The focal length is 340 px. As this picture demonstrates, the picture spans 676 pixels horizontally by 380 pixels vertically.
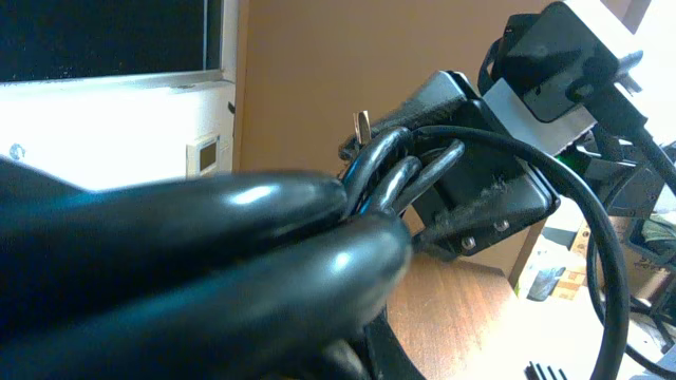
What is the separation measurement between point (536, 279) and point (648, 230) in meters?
0.78

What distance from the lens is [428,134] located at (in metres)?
0.17

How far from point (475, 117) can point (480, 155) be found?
23mm

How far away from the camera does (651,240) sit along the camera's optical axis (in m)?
2.24

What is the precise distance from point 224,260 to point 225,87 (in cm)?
88.5

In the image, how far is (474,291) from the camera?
33.41 inches

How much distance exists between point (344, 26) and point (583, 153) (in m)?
0.70

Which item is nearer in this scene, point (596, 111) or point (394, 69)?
point (596, 111)

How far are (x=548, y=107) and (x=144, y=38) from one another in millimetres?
668

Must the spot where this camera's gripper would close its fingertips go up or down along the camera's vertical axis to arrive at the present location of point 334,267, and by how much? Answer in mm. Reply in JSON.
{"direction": "up", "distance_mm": 19}

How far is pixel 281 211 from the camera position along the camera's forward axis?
2.72 inches

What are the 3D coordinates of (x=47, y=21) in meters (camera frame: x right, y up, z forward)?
(-0.366, 0.212, 0.426)

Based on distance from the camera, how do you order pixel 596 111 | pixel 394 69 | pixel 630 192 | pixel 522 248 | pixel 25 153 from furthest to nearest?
pixel 522 248 > pixel 394 69 > pixel 25 153 > pixel 630 192 > pixel 596 111

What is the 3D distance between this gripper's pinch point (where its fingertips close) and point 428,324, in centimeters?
69.1

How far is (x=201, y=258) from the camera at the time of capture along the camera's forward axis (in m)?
0.06

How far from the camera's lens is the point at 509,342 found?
70.2 centimetres

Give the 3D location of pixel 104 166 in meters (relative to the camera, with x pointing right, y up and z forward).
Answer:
(-0.347, 0.037, 0.503)

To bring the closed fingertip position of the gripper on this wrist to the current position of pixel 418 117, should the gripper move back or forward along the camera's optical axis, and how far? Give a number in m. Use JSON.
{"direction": "forward", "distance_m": 0.080}

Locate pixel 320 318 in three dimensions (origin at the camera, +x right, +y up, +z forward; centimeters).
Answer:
(-0.3, -2.3, 6.2)

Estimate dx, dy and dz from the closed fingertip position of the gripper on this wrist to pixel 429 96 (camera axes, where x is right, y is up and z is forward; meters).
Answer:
(0.049, 0.083, 0.085)

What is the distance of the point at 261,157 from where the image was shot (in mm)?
975

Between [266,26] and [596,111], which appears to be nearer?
[596,111]

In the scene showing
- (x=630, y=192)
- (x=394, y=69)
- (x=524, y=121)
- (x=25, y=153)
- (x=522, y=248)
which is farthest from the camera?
(x=522, y=248)

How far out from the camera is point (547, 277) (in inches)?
94.01

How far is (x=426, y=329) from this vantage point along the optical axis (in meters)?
0.70

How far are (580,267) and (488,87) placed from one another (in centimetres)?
279.0
